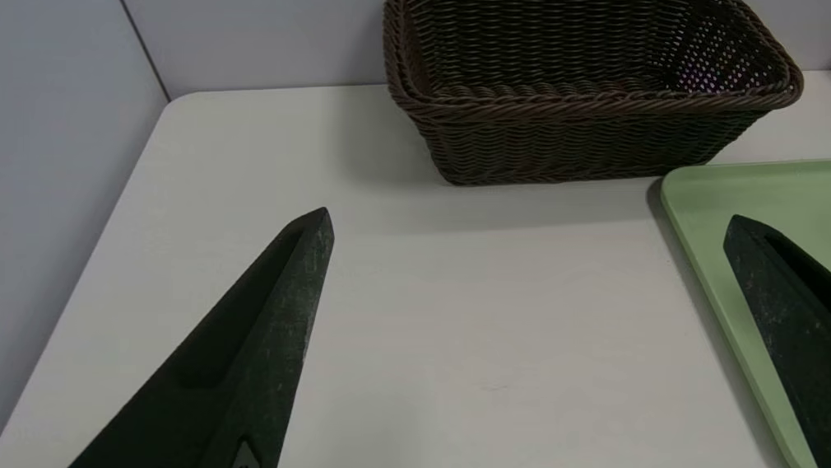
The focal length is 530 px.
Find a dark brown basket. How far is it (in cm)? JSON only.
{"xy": [587, 73], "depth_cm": 52.3}
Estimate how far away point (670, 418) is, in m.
0.307
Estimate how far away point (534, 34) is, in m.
0.493
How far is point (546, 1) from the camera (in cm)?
47.7
